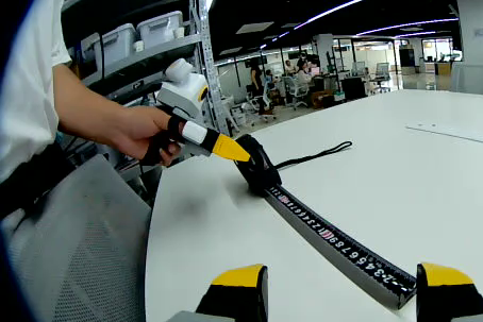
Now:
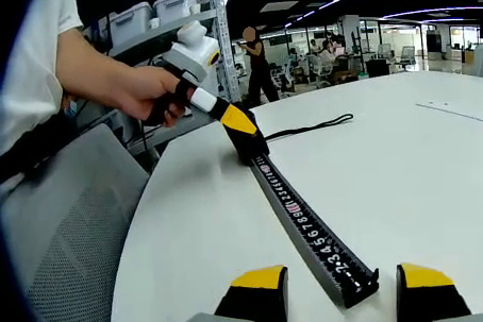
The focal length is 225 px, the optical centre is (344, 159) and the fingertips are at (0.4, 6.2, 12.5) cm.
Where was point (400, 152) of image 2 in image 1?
[403, 175]
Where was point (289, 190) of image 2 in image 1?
[317, 218]
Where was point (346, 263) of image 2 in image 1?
[390, 274]
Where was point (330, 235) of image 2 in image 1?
[370, 254]
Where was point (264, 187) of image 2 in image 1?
[287, 217]
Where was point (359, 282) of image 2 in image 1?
[406, 287]
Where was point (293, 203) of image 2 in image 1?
[325, 230]
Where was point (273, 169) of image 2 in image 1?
[293, 199]
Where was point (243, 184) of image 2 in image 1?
[261, 214]
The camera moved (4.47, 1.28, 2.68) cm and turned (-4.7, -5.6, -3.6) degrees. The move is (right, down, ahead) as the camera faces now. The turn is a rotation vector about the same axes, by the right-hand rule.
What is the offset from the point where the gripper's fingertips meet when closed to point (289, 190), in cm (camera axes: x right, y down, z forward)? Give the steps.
Same point in image 1: (317, 218)
Lens distortion: small
With the camera's turn undone = (317, 218) rotated by (4.7, 5.6, 3.6) degrees = (336, 197)
Shift in x = 336 - 289 = 47 px
Pixels from centre = 336 - 344 = -8 px
Depth = (focal length * move right - pixels from centre * move ahead) / shift = (225 * 4.47 - (-8) * 2.68) / 47 = (1005.75 - (-21.44)) / 47 = 1027.19 / 47 = 21.9 cm
Right of the camera ~ -5.5 cm
Down from the camera ~ 3.1 cm
From the fingertips = (right, down, depth) - fingertips = (-5.5, 3.1, 21.9) - (0.4, 6.2, 12.5) = (-5.9, -3.1, 9.4) cm
If I closed now, would that point be between the fingertips? no
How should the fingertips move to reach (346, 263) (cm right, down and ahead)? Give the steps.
Same point in image 1: (390, 274)
Lens distortion: too large to triangulate
Estimated depth ~ 13.2 cm
Right of the camera ~ 0.1 cm
Down from the camera ~ 6.5 cm
From the fingertips = (right, down, depth) - fingertips = (0.1, 6.5, 13.2) - (0.4, 6.2, 12.5) = (-0.3, 0.3, 0.7) cm
If I closed now, would that point be between the fingertips? maybe
